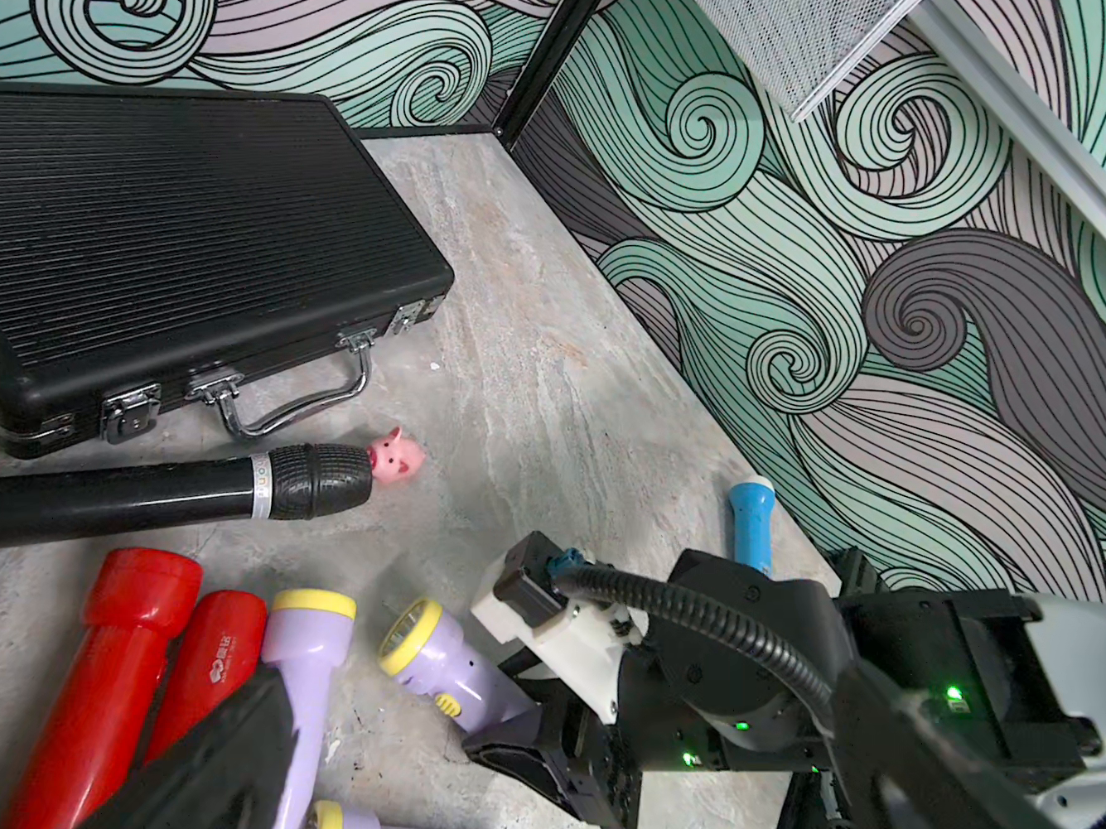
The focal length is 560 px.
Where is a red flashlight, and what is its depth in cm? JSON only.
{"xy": [148, 585], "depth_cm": 27.2}
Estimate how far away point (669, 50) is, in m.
0.666
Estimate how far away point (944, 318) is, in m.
0.607
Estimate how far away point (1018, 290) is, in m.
0.565
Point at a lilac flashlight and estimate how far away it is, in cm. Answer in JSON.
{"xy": [430, 660], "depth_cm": 31.0}
